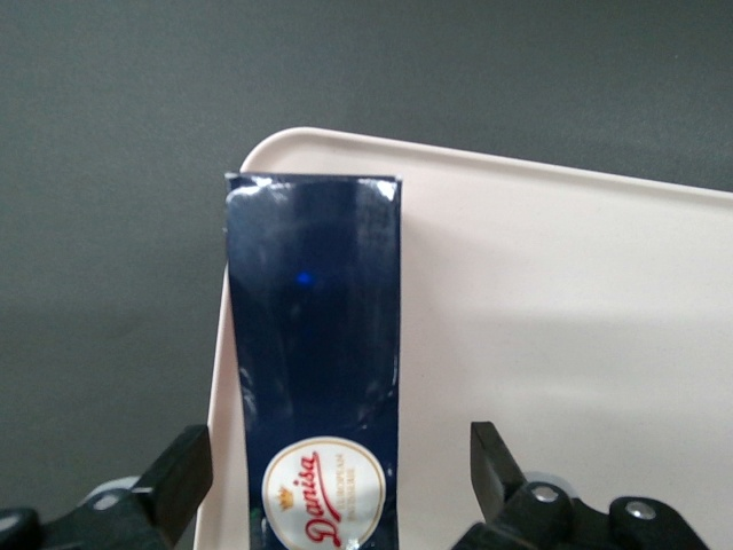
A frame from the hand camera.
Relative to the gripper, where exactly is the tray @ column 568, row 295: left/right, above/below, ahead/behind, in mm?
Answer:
right: 117 / up: 33 / forward: 74
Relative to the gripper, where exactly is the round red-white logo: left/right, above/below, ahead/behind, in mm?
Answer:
left: 2 / down: 6 / back: 26
